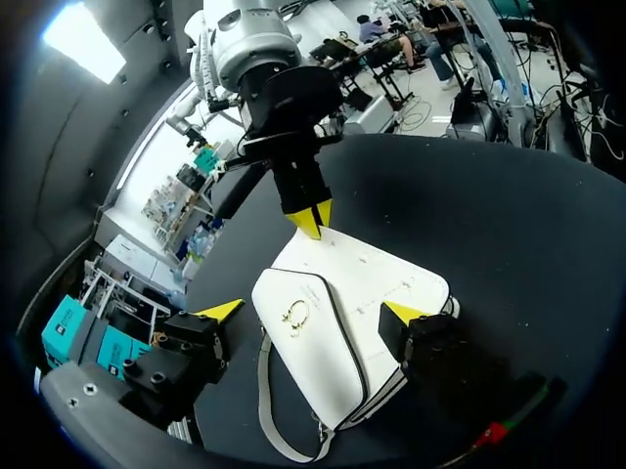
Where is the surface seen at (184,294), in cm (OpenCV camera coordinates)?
(-232.2, 112.4, 311.2)

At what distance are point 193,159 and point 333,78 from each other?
5.08m

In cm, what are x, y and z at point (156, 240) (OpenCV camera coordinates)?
(-374.5, 19.8, 392.0)

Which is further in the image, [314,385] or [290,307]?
[290,307]

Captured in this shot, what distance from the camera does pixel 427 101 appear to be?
61.44 inches

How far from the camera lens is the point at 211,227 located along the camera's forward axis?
395.5 centimetres

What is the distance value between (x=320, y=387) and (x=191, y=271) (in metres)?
4.21

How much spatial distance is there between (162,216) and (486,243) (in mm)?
5481

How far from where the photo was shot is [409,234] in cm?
20.1

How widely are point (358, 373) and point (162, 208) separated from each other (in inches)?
212.79

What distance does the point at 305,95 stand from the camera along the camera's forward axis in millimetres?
121

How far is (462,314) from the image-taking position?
124mm

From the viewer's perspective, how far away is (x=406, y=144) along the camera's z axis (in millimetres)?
277

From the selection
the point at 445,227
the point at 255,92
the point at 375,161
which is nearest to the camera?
the point at 255,92

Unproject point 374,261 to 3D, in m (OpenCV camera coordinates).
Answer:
(0.047, 0.022, 0.154)

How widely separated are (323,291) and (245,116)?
18.4 cm

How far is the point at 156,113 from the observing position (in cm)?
309.9

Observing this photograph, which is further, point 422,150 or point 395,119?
point 395,119

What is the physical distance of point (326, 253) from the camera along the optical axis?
0.658 feet

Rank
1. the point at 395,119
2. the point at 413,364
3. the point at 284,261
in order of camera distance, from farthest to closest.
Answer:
1. the point at 395,119
2. the point at 284,261
3. the point at 413,364

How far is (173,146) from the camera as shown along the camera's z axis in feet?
12.27

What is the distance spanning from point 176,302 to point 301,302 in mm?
3701

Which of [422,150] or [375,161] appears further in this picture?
[375,161]
